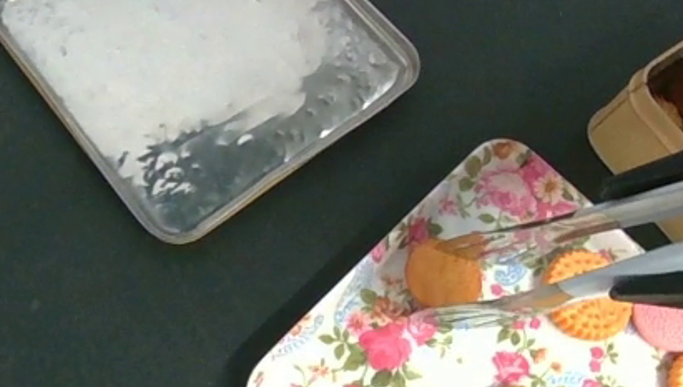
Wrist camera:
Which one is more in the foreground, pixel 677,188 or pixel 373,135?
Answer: Pixel 677,188 is in front.
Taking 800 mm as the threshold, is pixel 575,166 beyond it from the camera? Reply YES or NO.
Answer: NO
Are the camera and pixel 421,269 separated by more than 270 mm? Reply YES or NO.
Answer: YES
